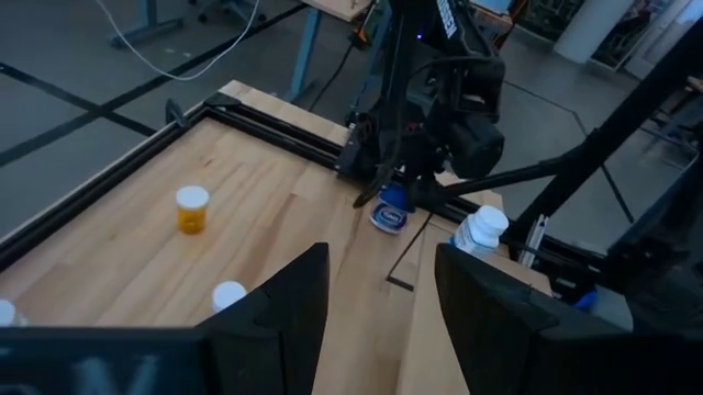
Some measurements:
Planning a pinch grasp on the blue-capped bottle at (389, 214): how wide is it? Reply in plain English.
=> Approximately 2.5 inches.
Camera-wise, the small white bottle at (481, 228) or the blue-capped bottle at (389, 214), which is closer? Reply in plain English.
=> The small white bottle is in front.
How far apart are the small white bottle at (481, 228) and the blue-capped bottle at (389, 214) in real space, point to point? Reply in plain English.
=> That's roughly 9.6 inches.
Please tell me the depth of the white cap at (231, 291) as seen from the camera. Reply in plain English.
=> Looks like 16.9 inches.
